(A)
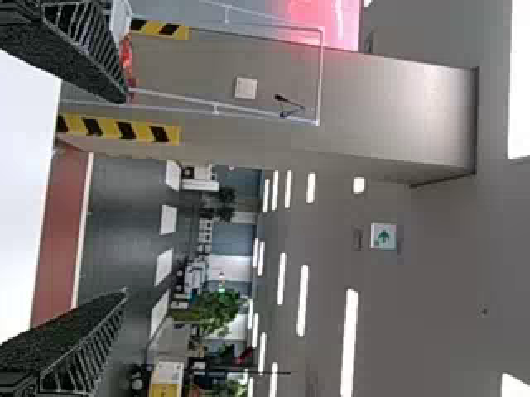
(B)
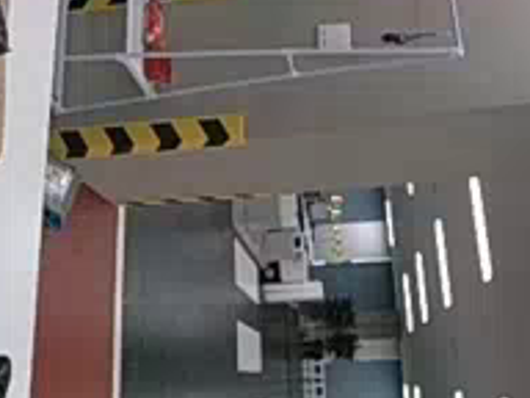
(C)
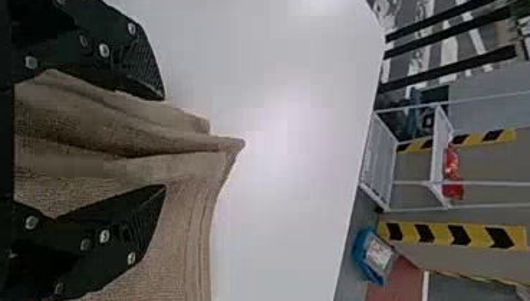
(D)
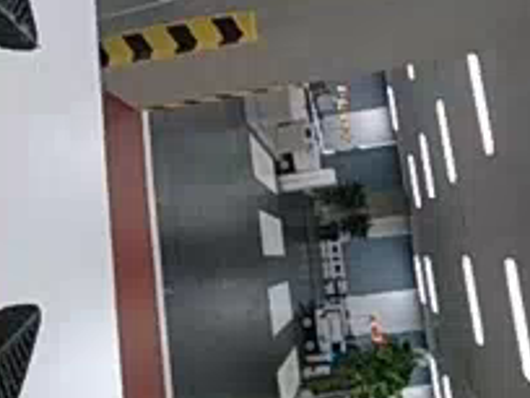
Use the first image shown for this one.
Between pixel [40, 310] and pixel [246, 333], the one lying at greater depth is pixel [246, 333].
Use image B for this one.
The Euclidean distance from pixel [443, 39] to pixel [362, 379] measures 10.7 meters.
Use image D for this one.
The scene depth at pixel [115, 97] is 2.9 meters.
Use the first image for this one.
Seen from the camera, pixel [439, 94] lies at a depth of 2.3 meters.
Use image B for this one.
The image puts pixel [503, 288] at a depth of 5.8 meters.
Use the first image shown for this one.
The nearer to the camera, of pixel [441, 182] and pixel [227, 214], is pixel [441, 182].
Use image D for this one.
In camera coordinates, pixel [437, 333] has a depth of 10.4 meters.
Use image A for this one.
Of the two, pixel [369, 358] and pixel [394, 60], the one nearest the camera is pixel [394, 60].
